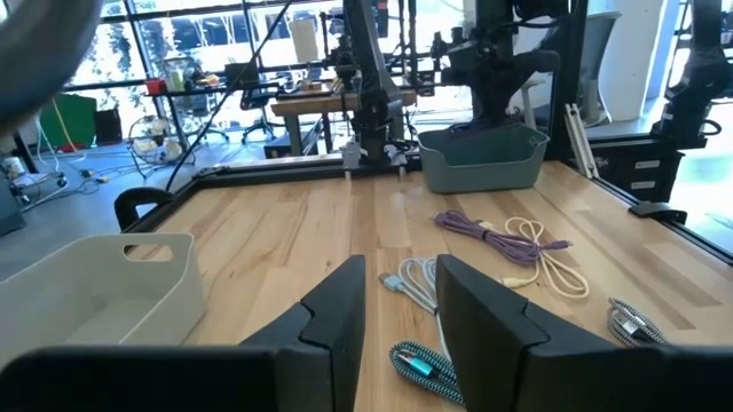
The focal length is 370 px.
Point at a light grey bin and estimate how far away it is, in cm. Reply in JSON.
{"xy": [497, 169], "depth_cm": 59.8}
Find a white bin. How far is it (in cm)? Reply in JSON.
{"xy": [93, 298], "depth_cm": 39.2}
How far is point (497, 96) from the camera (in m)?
0.627
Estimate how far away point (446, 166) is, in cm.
60.1
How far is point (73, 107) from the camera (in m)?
4.501
